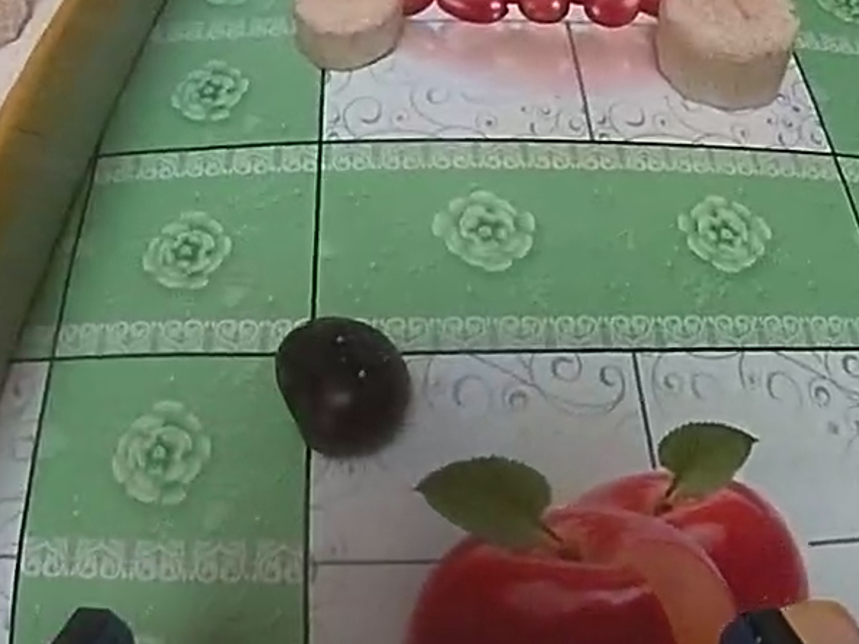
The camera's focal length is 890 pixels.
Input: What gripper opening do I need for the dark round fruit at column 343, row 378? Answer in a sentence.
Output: Width-wise, the dark round fruit at column 343, row 378 comes in at 23 millimeters.
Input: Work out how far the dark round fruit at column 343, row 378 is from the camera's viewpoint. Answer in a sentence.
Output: Looking through the camera, the dark round fruit at column 343, row 378 is about 160 millimeters away.
